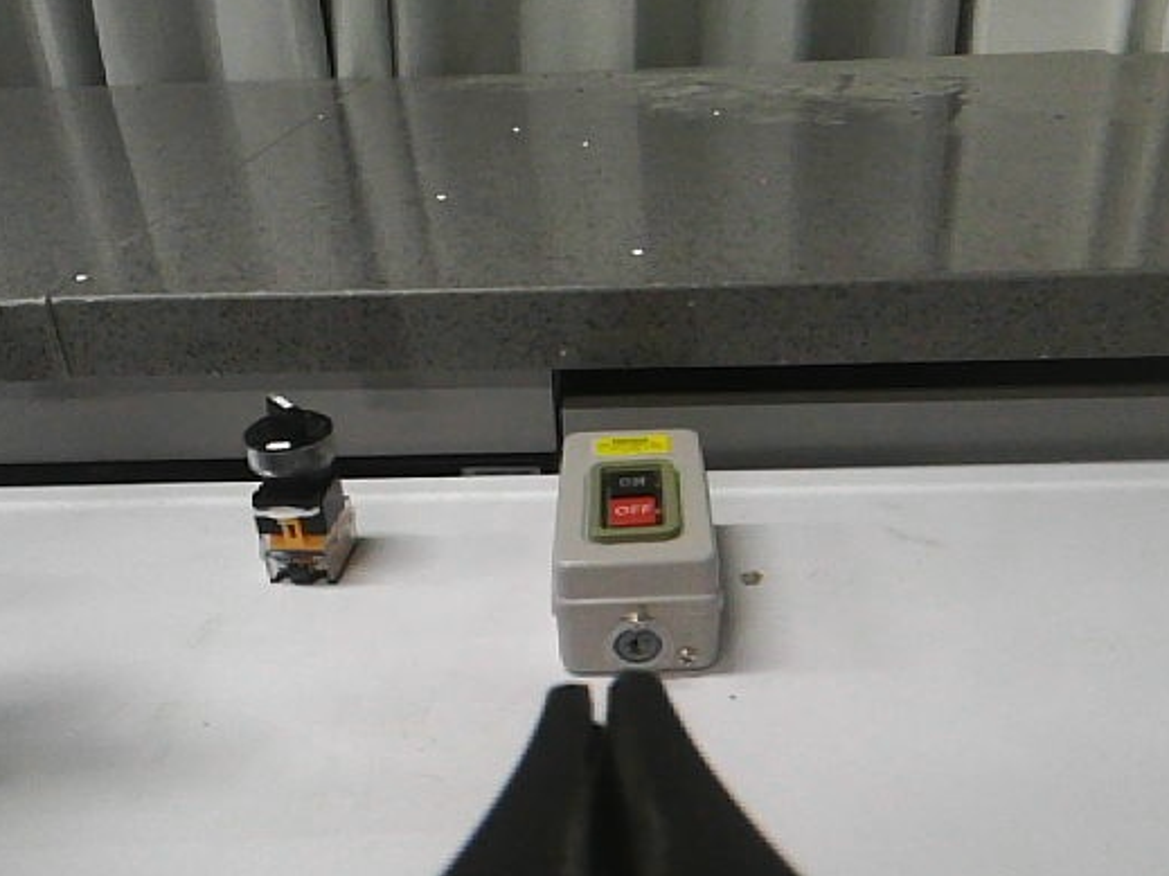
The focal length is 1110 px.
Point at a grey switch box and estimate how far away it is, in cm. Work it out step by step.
Location: (634, 548)
Opposite edges: (555, 553), (715, 549)
Apparent span = √((715 − 555)² + (553 − 549)²) = 160 px
Actual span ≈ 5.5 cm
Depth = focal length × actual span ÷ apparent span = 1110 × 5.5 ÷ 160 = 38.2 cm
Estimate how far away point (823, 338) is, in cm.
49.1
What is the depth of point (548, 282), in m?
0.496
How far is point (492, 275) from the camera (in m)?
0.506
